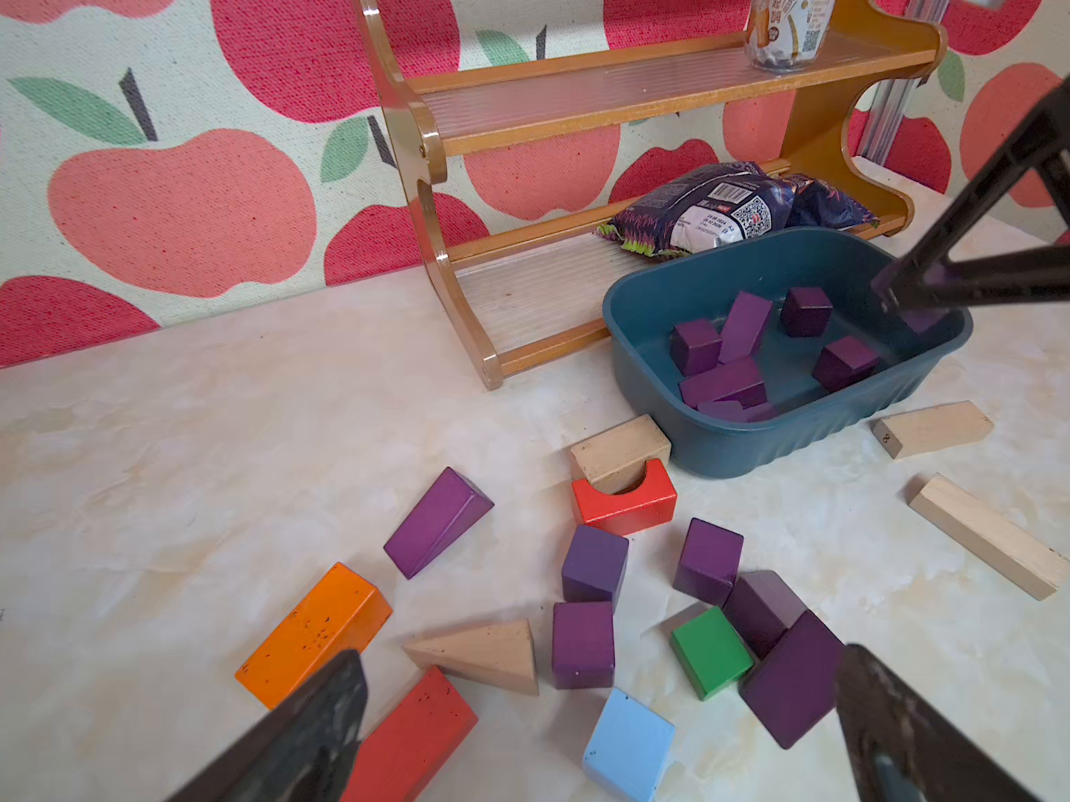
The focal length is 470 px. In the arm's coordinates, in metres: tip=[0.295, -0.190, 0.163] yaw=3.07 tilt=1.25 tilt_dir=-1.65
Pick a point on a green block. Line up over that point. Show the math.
Green block: at (707, 642)
Going straight down, the gripper lands at: (594, 778)
Gap right in the image ~ 0.056 m
Gap up in the image ~ 0.052 m
Image right, in the arm's axes = (cos(yaw), sin(yaw)) = (cos(3.07), sin(3.07)) = (-0.997, 0.072)
Image up, in the arm's axes = (-sin(yaw), cos(yaw)) = (-0.072, -0.997)
Move = gap right * image right + gap up * image up = 0.056 * (-0.997, 0.072) + 0.052 * (-0.072, -0.997) = (-0.060, -0.048) m
New position = tip + move = (0.295, -0.190) + (-0.060, -0.048) = (0.235, -0.238) m
Distance to move = sqrt((-0.060)**2 + (-0.048)**2) = 0.077 m
Already lined up (within 0.02 m)? 0.077 >= 0.02, so no
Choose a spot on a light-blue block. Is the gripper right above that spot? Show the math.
Light-blue block: at (633, 734)
Going straight down, the gripper lands at: (594, 778)
Gap right in the image ~ 0.016 m
Gap up in the image ~ 0.013 m
Image right, in the arm's axes = (cos(yaw), sin(yaw)) = (cos(3.07), sin(3.07)) = (-0.997, 0.072)
Image up, in the arm's axes = (-sin(yaw), cos(yaw)) = (-0.072, -0.997)
Move = gap right * image right + gap up * image up = 0.016 * (-0.997, 0.072) + 0.013 * (-0.072, -0.997) = (-0.017, -0.012) m
New position = tip + move = (0.295, -0.190) + (-0.017, -0.012) = (0.278, -0.202) m
Distance to move = sqrt((-0.017)**2 + (-0.012)**2) = 0.021 m
Lined up (within 0.02 m)? 0.021 >= 0.02, so no
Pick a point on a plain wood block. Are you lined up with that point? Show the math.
Plain wood block: at (969, 522)
Going straight down, the gripper lands at: (594, 778)
Gap right in the image ~ 0.223 m
Gap up in the image ~ 0.114 m
Image right, in the arm's axes = (cos(yaw), sin(yaw)) = (cos(3.07), sin(3.07)) = (-0.997, 0.072)
Image up, in the arm's axes = (-sin(yaw), cos(yaw)) = (-0.072, -0.997)
Move = gap right * image right + gap up * image up = 0.223 * (-0.997, 0.072) + 0.114 * (-0.072, -0.997) = (-0.231, -0.098) m
New position = tip + move = (0.295, -0.190) + (-0.231, -0.098) = (0.064, -0.288) m
Distance to move = sqrt((-0.231)**2 + (-0.098)**2) = 0.251 m
Lined up (within 0.02 m)? 0.251 >= 0.02, so no
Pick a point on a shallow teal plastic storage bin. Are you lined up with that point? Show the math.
Shallow teal plastic storage bin: at (688, 288)
Going straight down, the gripper lands at: (594, 778)
Gap right in the image ~ 0.077 m
Gap up in the image ~ 0.293 m
Image right, in the arm's axes = (cos(yaw), sin(yaw)) = (cos(3.07), sin(3.07)) = (-0.997, 0.072)
Image up, in the arm's axes = (-sin(yaw), cos(yaw)) = (-0.072, -0.997)
Move = gap right * image right + gap up * image up = 0.077 * (-0.997, 0.072) + 0.293 * (-0.072, -0.997) = (-0.098, -0.287) m
New position = tip + move = (0.295, -0.190) + (-0.098, -0.287) = (0.197, -0.477) m
Distance to move = sqrt((-0.098)**2 + (-0.287)**2) = 0.303 m
Lined up (within 0.02 m)? 0.303 >= 0.02, so no
